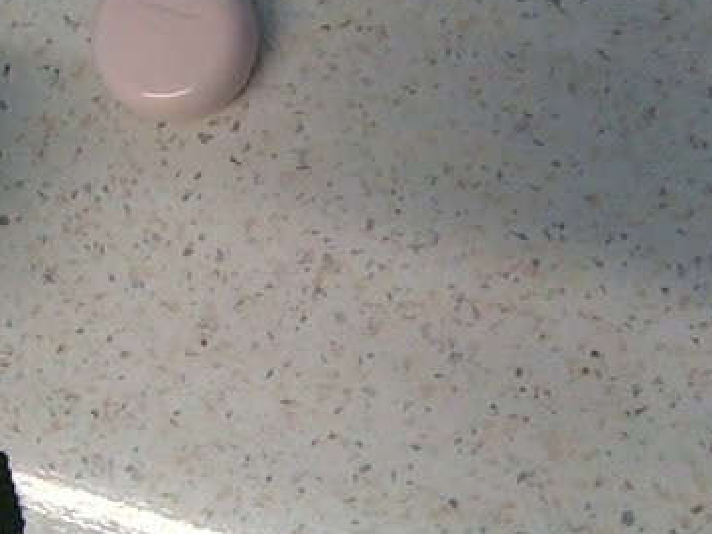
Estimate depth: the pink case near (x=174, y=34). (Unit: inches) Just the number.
8.4
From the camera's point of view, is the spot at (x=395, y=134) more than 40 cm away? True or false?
False.
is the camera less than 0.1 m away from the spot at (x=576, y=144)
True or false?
False.
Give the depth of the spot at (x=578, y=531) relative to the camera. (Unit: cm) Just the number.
21.1
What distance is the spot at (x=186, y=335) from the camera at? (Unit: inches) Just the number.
9.1
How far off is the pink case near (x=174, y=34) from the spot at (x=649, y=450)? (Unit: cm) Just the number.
17.3
